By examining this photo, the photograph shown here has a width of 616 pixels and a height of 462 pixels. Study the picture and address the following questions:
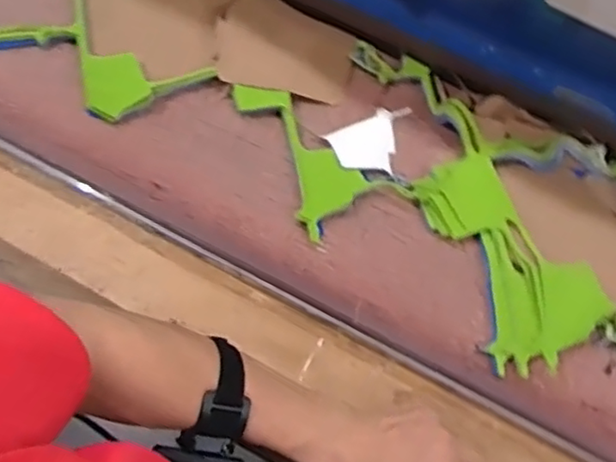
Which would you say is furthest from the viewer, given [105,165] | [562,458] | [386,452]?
[105,165]

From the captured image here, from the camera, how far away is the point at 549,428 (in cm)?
56.0

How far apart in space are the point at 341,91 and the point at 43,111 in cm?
30.7

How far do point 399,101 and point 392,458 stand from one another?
1.147ft

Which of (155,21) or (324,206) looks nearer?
(324,206)

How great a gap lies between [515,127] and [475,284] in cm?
16.7

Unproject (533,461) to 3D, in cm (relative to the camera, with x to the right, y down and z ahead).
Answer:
(20.0, 20.4, 57.1)

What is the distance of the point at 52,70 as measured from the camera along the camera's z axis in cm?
66.8

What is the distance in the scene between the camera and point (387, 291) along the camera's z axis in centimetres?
59.4

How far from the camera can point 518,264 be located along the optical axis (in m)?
0.587

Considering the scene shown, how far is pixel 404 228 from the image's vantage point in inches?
24.11

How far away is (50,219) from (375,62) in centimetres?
36.7

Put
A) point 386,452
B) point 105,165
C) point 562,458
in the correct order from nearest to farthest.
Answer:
point 386,452
point 562,458
point 105,165

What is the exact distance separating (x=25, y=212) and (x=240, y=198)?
226 millimetres

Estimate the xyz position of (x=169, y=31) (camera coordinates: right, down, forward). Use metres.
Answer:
(-0.147, -0.213, 0.686)

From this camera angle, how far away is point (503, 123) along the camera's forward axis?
0.637 m

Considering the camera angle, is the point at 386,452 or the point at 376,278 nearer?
the point at 386,452

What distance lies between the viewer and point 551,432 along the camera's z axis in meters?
0.562

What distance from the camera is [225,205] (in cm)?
62.3

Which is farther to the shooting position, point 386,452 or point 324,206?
point 324,206

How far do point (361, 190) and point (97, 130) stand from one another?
272 mm

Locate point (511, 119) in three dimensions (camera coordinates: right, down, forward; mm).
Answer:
(202, -110, 640)

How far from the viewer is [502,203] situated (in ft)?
1.978
